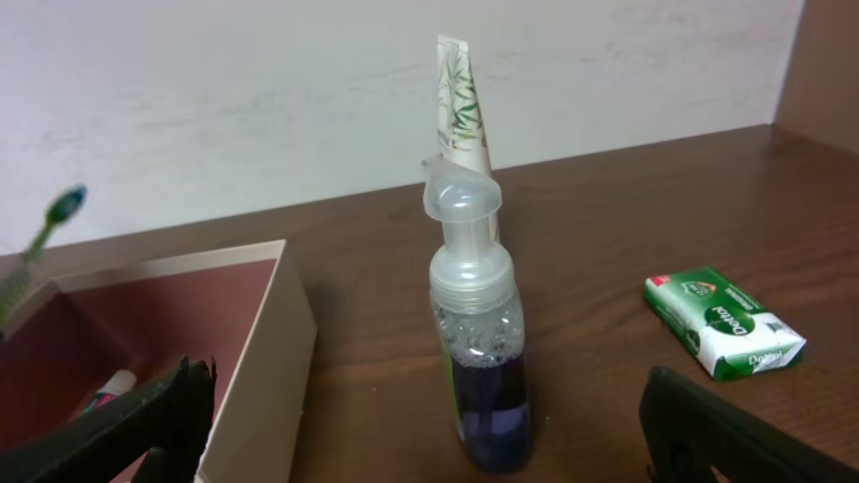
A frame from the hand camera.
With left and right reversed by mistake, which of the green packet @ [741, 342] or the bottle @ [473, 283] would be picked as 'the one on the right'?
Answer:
the bottle
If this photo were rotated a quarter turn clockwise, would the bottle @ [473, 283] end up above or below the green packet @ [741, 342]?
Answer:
above
